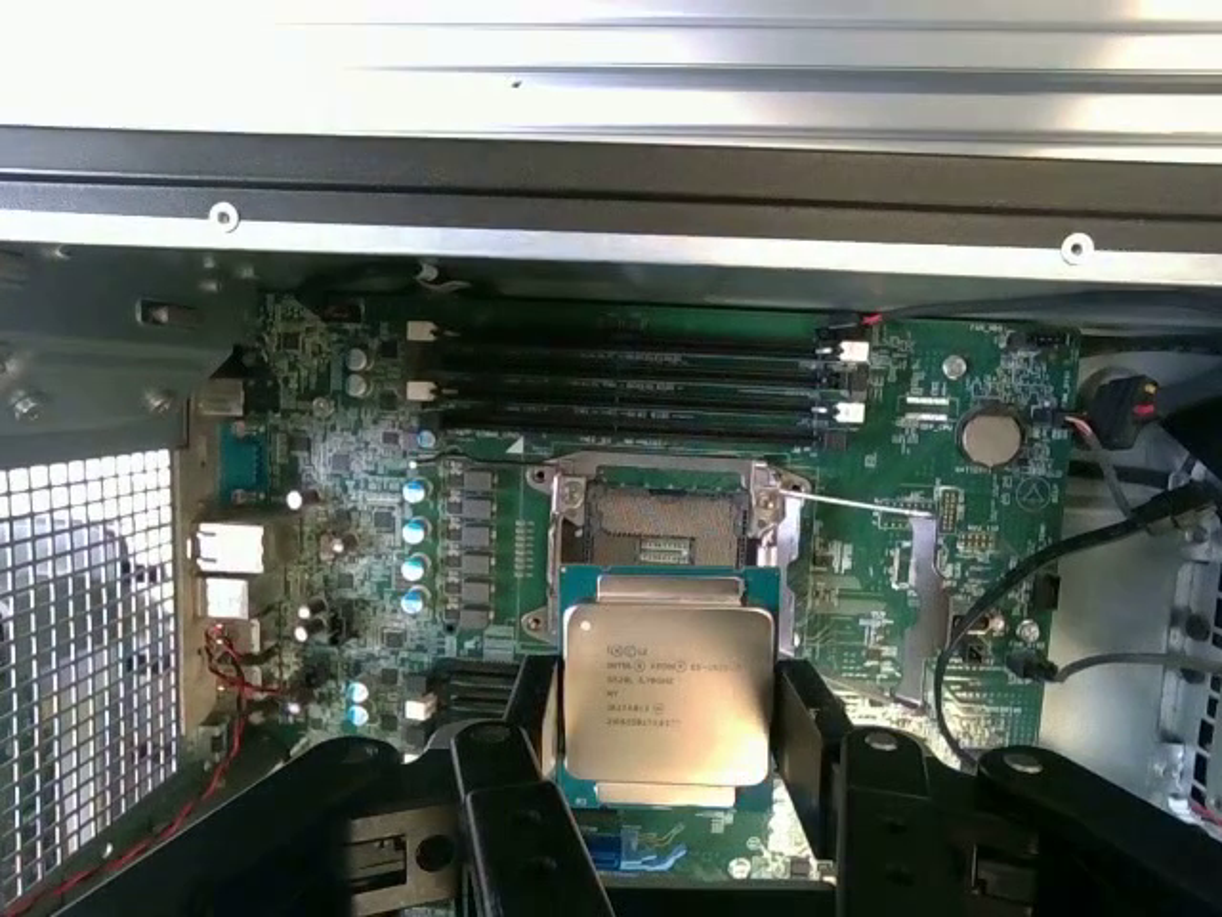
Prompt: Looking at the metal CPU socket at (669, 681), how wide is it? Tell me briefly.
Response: About 0.04 meters across.

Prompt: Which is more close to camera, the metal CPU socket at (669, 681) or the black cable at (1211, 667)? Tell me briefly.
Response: The metal CPU socket is the nearer one.

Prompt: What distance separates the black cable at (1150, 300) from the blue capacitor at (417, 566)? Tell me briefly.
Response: 0.25 meters or so.

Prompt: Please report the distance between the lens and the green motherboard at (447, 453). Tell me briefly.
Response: 0.28 meters or so.

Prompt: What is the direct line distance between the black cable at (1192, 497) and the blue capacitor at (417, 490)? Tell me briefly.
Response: Looks like 0.26 meters.

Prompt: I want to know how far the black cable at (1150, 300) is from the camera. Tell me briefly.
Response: I'd say 0.21 meters.

